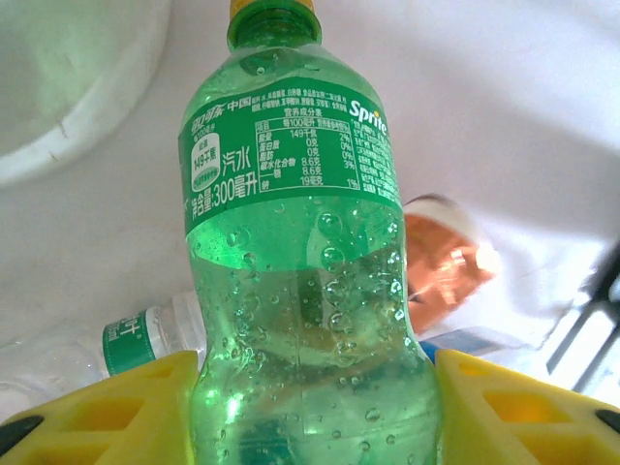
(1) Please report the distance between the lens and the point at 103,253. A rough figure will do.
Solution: Its depth is about 8 in.
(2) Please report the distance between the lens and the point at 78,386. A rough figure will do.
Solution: Its depth is about 6 in.
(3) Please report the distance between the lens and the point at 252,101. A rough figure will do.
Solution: Its depth is about 3 in.
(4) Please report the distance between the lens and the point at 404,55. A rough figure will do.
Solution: Its depth is about 9 in.
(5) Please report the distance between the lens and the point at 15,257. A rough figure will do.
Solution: Its depth is about 7 in.
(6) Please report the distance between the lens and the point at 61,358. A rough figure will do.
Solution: Its depth is about 7 in.
